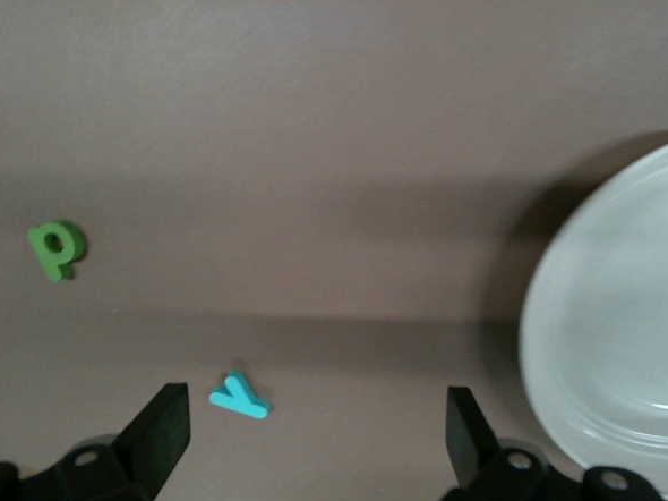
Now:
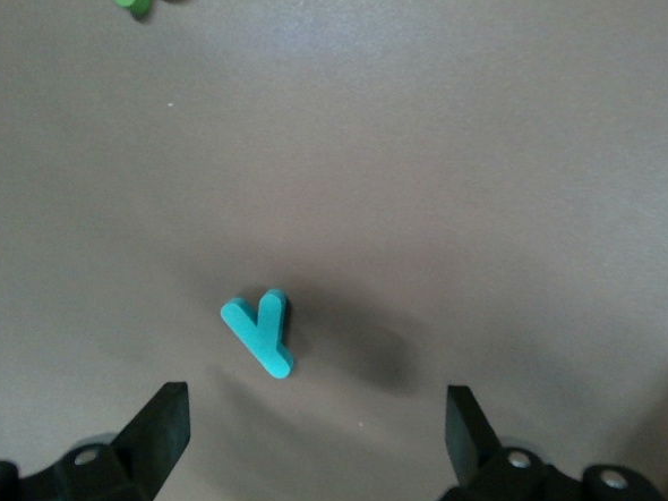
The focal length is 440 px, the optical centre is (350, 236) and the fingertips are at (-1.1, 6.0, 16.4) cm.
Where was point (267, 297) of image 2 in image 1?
[229, 380]
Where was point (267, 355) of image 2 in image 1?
[248, 408]
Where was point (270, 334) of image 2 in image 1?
[243, 397]
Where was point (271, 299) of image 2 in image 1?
[231, 380]
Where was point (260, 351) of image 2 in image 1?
[243, 408]
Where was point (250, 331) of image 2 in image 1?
[230, 401]
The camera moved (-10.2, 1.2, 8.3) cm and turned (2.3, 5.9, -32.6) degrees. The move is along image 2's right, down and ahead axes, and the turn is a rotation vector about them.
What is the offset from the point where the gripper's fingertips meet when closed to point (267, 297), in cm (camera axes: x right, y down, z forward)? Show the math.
Match in image 1: (229, 380)
Lens distortion: small
Corrected for the turn = (229, 380) rotated by (-2.3, -5.9, 32.6) degrees = (112, 299)
Parallax in x = 112 - 267 = -155 px
Pixels from centre = 112 - 350 = -238 px
Depth = (focal length * move right - pixels from centre * move ahead) / parallax = (440 * (-10.2) - (-238) * 8.3) / (-155) = (-4488 - (-1975.4)) / (-155) = -2512.6 / (-155) = 16.2 cm
Right of the camera = (x - centre x) * depth / focal length = (267 - 350) * 16.2 / 440 = -3.1 cm
Down from the camera = (y - centre y) * depth / focal length = (297 - 236) * 16.2 / 440 = 2.2 cm
From the fingertips = (right, down, depth) - fingertips = (-3.1, 2.2, 16.2) - (-1.1, 6.0, 16.4) = (-2.0, -3.8, -0.2) cm
Between the fingers? no
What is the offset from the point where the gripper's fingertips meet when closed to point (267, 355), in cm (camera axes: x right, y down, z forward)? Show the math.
Match in image 1: (248, 408)
Lens distortion: small
Corrected for the turn = (248, 408) rotated by (-2.3, -5.9, 32.6) degrees = (112, 335)
Parallax in x = 112 - 267 = -155 px
Pixels from centre = 112 - 350 = -238 px
Depth = (focal length * move right - pixels from centre * move ahead) / parallax = (440 * (-10.2) - (-238) * 8.3) / (-155) = (-4488 - (-1975.4)) / (-155) = -2512.6 / (-155) = 16.2 cm
Right of the camera = (x - centre x) * depth / focal length = (267 - 350) * 16.2 / 440 = -3.1 cm
Down from the camera = (y - centre y) * depth / focal length = (355 - 236) * 16.2 / 440 = 4.4 cm
From the fingertips = (right, down, depth) - fingertips = (-3.1, 4.4, 16.2) - (-1.1, 6.0, 16.4) = (-2.0, -1.6, -0.2) cm
Between the fingers? maybe
